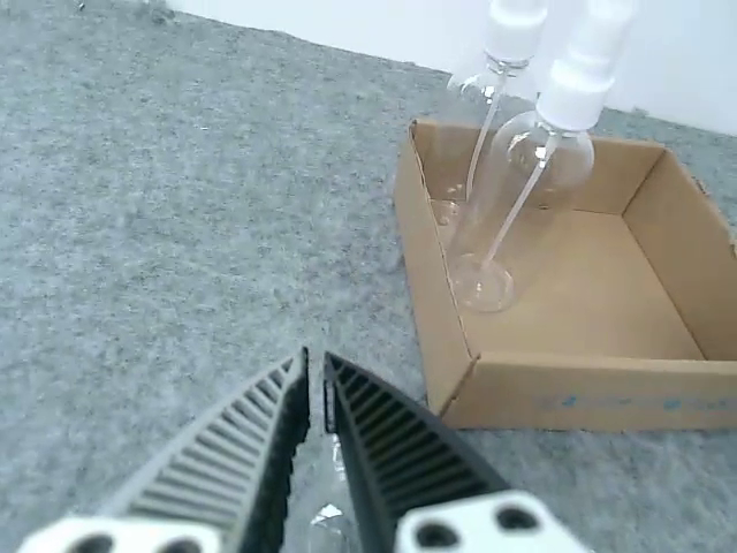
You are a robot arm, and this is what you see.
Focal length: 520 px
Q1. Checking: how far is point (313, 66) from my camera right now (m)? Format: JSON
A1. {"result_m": 0.471}

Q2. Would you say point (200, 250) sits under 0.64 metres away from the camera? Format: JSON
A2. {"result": true}

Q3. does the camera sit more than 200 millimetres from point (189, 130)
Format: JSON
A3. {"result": true}

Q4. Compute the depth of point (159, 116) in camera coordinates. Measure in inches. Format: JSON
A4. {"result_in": 15.7}

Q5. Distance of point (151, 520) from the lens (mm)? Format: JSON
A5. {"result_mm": 78}

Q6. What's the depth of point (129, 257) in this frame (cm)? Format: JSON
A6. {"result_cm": 31.3}

